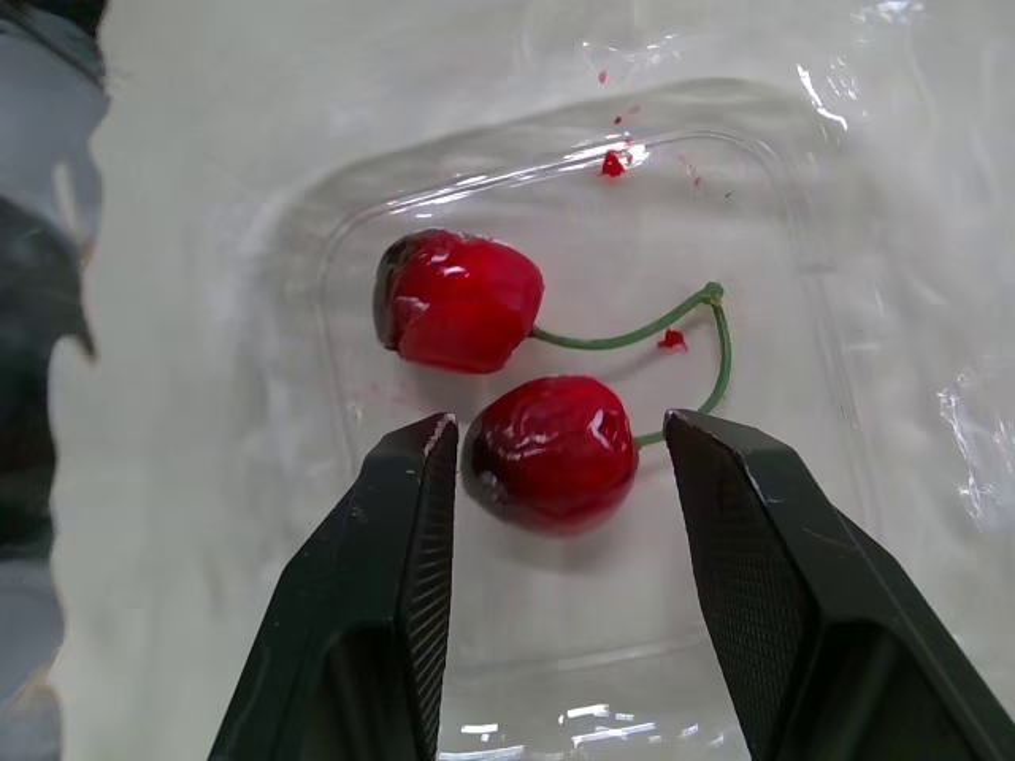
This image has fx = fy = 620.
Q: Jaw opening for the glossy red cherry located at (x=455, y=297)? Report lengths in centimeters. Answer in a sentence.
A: The width across the glossy red cherry located at (x=455, y=297) works out to 3.0 cm.
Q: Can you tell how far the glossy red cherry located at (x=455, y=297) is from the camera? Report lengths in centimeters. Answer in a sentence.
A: The glossy red cherry located at (x=455, y=297) has a depth from the camera of 10.6 cm.
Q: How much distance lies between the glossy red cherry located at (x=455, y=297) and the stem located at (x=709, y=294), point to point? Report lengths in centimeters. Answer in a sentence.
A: The straight-line distance between the glossy red cherry located at (x=455, y=297) and the stem located at (x=709, y=294) is 5.4 cm.
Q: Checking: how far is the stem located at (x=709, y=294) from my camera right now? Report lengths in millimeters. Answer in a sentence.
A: The camera sees the stem located at (x=709, y=294) at a depth of 127 mm.
